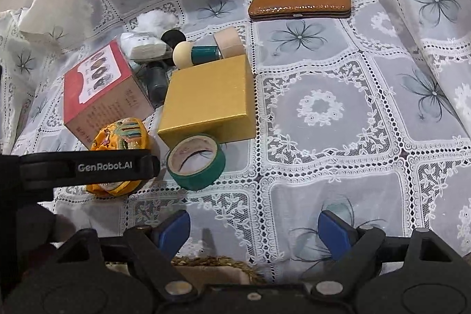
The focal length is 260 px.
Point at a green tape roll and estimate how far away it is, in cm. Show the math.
Location: (206, 175)
Endpoints: (173, 178), (219, 146)
Span in pixels = √((219 - 173)² + (178 - 146)²) = 56 px
Actual span ≈ 4.6 cm
Distance from the camera = focal length · actual span / span in pixels = 260 · 4.6 / 56 = 21.4 cm
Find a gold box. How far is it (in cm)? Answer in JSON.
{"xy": [210, 98], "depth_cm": 22.7}
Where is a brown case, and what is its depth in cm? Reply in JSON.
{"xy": [296, 1], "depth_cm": 32.6}
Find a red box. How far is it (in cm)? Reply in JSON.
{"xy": [102, 93], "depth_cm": 23.5}
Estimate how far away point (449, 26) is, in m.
0.195
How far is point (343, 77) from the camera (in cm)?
24.4
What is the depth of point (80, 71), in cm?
28.2
